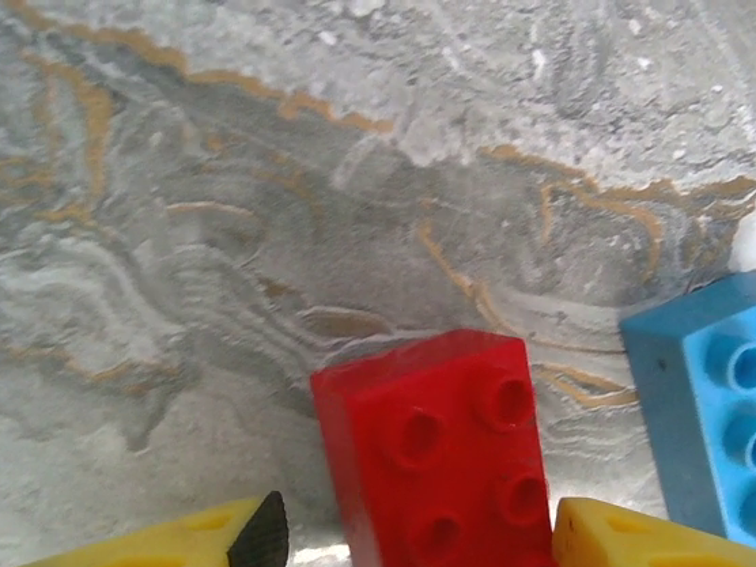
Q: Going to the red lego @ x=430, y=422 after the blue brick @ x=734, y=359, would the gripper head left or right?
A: left
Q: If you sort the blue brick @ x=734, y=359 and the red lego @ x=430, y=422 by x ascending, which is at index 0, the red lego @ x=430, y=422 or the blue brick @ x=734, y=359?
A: the red lego
